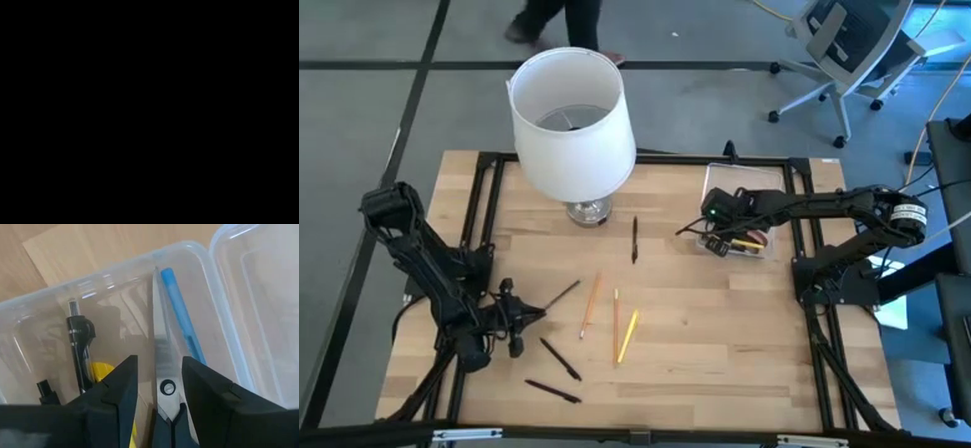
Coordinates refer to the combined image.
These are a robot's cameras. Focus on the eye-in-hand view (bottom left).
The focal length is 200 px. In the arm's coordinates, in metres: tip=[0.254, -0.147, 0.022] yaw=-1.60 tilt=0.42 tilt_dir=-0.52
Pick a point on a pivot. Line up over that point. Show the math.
Pivot: at (167, 387)
Going straight down, the gripper lands at: (147, 363)
Error right in the image ≈ 0.015 m
Error up in the image ≈ -0.018 m
Image right, in the arm's axes = (cos(yaw), sin(yaw)) = (cos(-1.60), sin(-1.60)) = (-0.029, -1.000)
Image up, in the arm's axes = (-sin(yaw), cos(yaw)) = (1.000, -0.029)
Move = error right · image right + error up · image up = 0.015 · (-0.029, -1.000) + (-0.018) · (1.000, -0.029) = (-0.018, -0.014) m
Goal = tip + move = (0.254, -0.147) + (-0.018, -0.014) = (0.236, -0.161) m
Distance to move = √((-0.018)² + (-0.014)²) = 0.023 m
Lined up before moving (within 0.02 m)? 0.023 ≥ 0.02, so no
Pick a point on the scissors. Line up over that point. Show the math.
Scissors: at (162, 355)
Going straight down, the gripper lands at: (147, 363)
Error right in the image ≈ 0.011 m
Error up in the image ≈ 0.005 m
Image right, in the arm's axes = (cos(yaw), sin(yaw)) = (cos(-1.60), sin(-1.60)) = (-0.029, -1.000)
Image up, in the arm's axes = (-sin(yaw), cos(yaw)) = (1.000, -0.029)
Move = error right · image right + error up · image up = 0.011 · (-0.029, -1.000) + 0.005 · (1.000, -0.029) = (0.005, -0.011) m
Goal = tip + move = (0.254, -0.147) + (0.005, -0.011) = (0.259, -0.158) m
Distance to move = √(0.005² + (-0.011)²) = 0.012 m
Lined up before moving (within 0.02 m)? 0.012 < 0.02, so yes
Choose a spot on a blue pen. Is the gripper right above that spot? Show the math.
Blue pen: at (182, 317)
Going straight down, the gripper lands at: (147, 363)
Error right in the image ≈ 0.025 m
Error up in the image ≈ 0.032 m
Image right, in the arm's axes = (cos(yaw), sin(yaw)) = (cos(-1.60), sin(-1.60)) = (-0.029, -1.000)
Image up, in the arm's axes = (-sin(yaw), cos(yaw)) = (1.000, -0.029)
Move = error right · image right + error up · image up = 0.025 · (-0.029, -1.000) + 0.032 · (1.000, -0.029) = (0.031, -0.026) m
Goal = tip + move = (0.254, -0.147) + (0.031, -0.026) = (0.285, -0.173) m
Distance to move = √(0.031² + (-0.026)²) = 0.040 m
Lined up (within 0.02 m)? 0.040 ≥ 0.02, so no
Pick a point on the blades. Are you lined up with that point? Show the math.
Blades: at (157, 317)
Going straight down, the gripper lands at: (147, 363)
Error right in the image ≈ 0.007 m
Error up in the image ≈ 0.031 m
Image right, in the arm's axes = (cos(yaw), sin(yaw)) = (cos(-1.60), sin(-1.60)) = (-0.029, -1.000)
Image up, in the arm's axes = (-sin(yaw), cos(yaw)) = (1.000, -0.029)
Move = error right · image right + error up · image up = 0.007 · (-0.029, -1.000) + 0.031 · (1.000, -0.029) = (0.031, -0.008) m
Goal = tip + move = (0.254, -0.147) + (0.031, -0.008) = (0.285, -0.155) m
Distance to move = √(0.031² + (-0.008)²) = 0.032 m
Lined up (within 0.02 m)? 0.032 ≥ 0.02, so no
